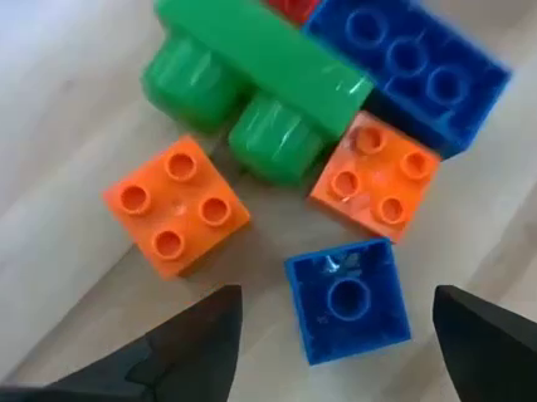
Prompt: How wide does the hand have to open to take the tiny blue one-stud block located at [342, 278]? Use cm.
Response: Approximately 3.2 centimetres.

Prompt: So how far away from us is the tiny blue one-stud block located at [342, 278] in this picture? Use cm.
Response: Around 12.1 centimetres.

